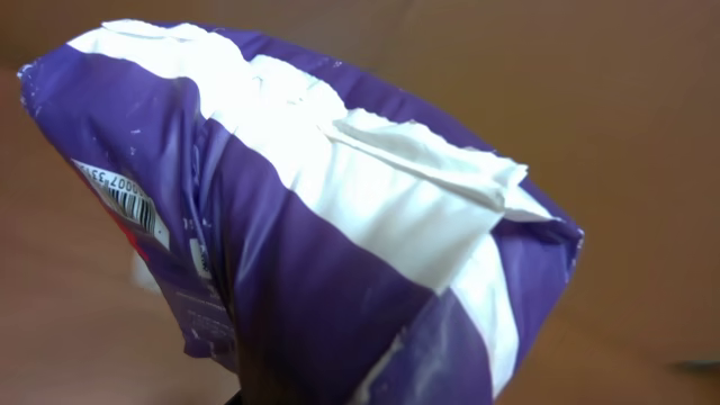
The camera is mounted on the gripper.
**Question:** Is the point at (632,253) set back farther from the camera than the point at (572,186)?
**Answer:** yes

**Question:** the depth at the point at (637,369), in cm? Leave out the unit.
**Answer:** 51.1

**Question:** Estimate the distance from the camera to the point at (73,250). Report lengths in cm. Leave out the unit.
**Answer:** 31.3

